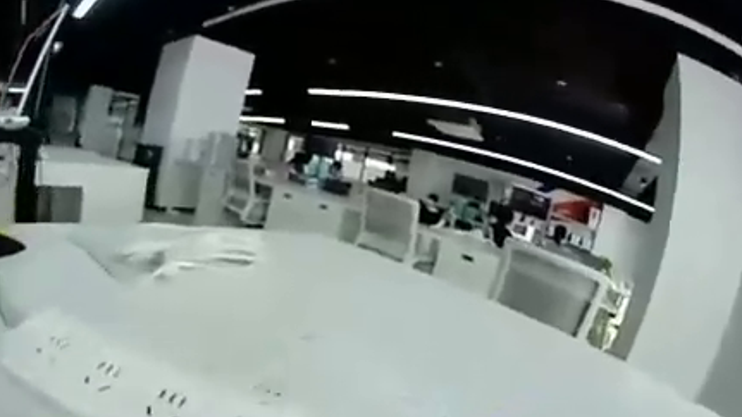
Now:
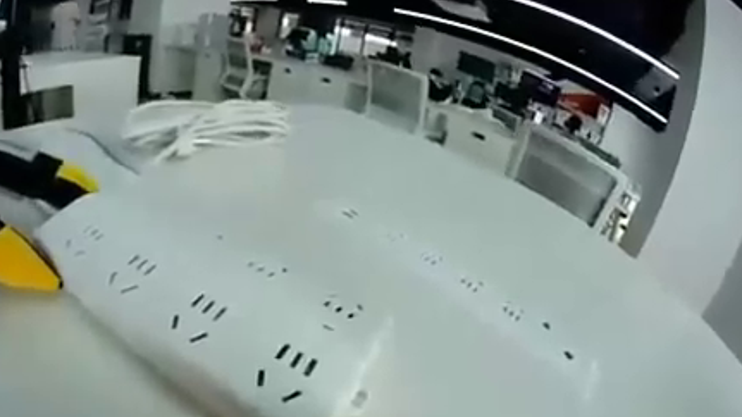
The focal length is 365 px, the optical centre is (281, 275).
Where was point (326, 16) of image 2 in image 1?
[328, 140]
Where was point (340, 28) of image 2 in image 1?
[341, 153]
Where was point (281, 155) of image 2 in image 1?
[257, 282]
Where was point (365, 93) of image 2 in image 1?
[359, 220]
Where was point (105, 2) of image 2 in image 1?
[123, 106]
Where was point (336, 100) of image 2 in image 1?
[331, 227]
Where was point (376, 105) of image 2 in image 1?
[369, 232]
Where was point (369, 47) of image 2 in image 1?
[368, 172]
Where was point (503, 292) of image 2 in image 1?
[451, 406]
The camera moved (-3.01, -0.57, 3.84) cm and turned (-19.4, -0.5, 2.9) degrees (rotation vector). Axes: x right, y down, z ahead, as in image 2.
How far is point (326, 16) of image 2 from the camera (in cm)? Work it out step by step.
Match in image 1: (328, 140)
Lens distortion: too large to triangulate
Estimated depth ≈ 424.5 cm
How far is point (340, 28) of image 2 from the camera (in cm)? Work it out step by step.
Match in image 1: (341, 153)
Lens distortion: too large to triangulate
Estimated depth ≈ 425.9 cm
